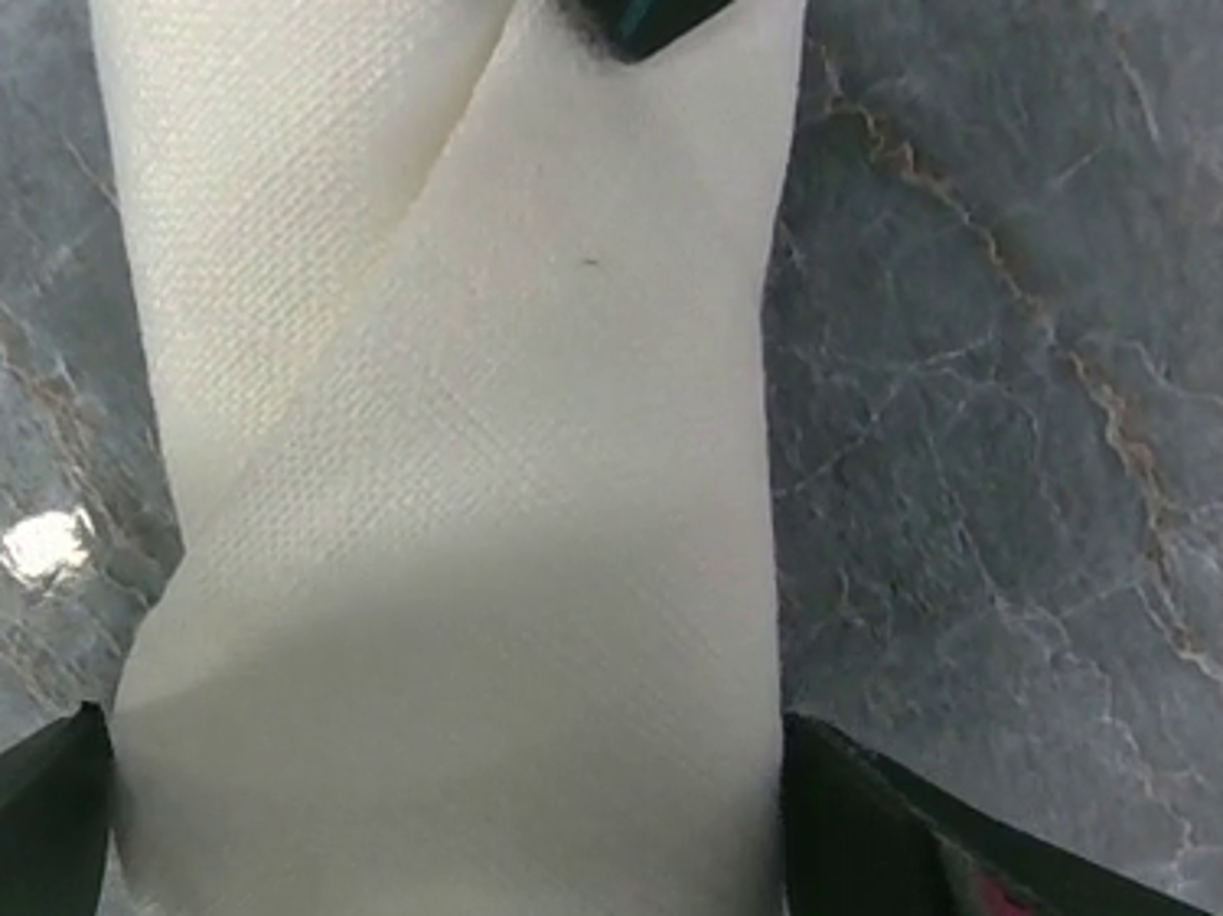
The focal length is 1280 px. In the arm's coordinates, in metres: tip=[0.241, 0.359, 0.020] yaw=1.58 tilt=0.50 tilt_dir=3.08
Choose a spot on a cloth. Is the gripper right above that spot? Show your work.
Cloth: at (448, 705)
Where the gripper would land: (437, 748)
Offset right in the image ≈ 0.000 m
Offset up in the image ≈ 0.019 m
Image right, in the arm's axes = (cos(yaw), sin(yaw)) = (cos(1.58), sin(1.58)) = (-0.009, 1.000)
Image up, in the arm's axes = (-sin(yaw), cos(yaw)) = (-1.000, -0.009)
Move = offset right · image right + offset up · image up = 0.000 · (-0.009, 1.000) + 0.019 · (-1.000, -0.009) = (-0.019, 0.000) m
New position = tip + move = (0.241, 0.359) + (-0.019, 0.000) = (0.222, 0.359) m
Distance to move = √((-0.019)² + 0.000²) = 0.019 m
Lined up (within 0.02 m)? 0.019 < 0.02, so yes
